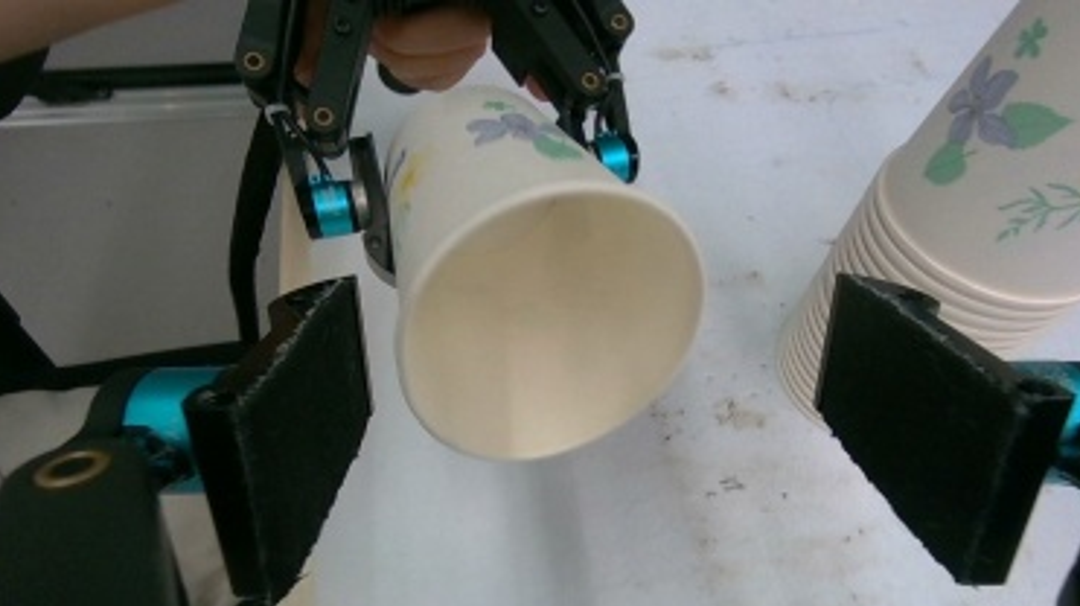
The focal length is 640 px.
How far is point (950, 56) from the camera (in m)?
0.405
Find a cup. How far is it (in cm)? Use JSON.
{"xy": [540, 324], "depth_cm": 17.5}
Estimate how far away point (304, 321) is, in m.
0.086
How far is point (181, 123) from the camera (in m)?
1.230
